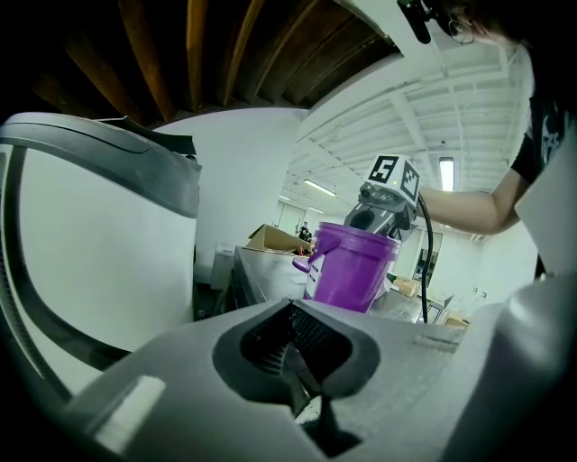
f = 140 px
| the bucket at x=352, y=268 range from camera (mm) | 193 |
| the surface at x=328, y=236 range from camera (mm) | 217 |
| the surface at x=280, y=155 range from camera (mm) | 1530 |
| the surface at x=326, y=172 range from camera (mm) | 3241 |
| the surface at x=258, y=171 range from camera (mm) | 1443 |
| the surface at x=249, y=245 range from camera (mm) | 1056 |
